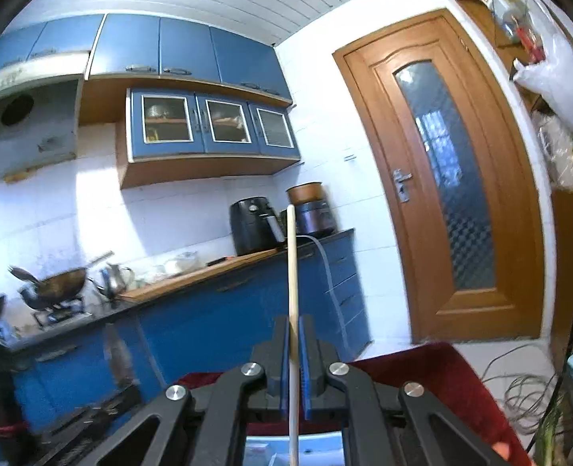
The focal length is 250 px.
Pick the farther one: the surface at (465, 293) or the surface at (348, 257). the surface at (348, 257)
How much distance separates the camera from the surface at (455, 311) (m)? 1.06m
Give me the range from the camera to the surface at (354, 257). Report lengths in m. 1.46m
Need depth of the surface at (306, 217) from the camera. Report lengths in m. 1.37m
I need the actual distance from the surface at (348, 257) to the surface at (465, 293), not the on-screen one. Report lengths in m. 0.72m
